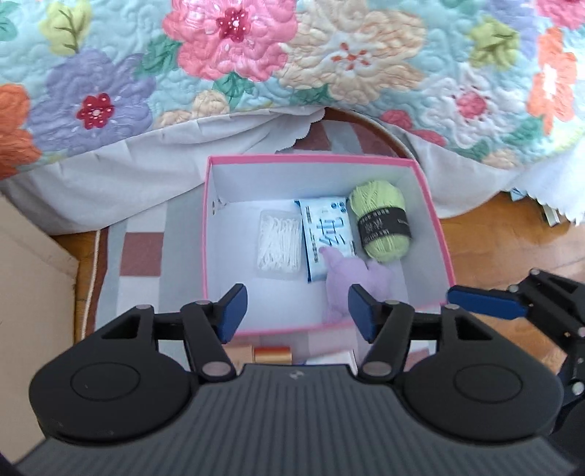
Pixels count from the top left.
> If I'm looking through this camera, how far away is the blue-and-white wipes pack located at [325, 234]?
It's 38.8 cm away.
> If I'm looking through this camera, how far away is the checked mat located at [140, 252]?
It's 35.2 cm away.
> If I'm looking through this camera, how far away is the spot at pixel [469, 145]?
It's 31.7 cm away.
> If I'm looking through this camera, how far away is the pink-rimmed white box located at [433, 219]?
It's 33.1 cm away.
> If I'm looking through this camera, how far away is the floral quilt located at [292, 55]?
It's 25.3 cm away.
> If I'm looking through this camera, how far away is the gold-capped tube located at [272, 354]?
It's 30.3 cm away.
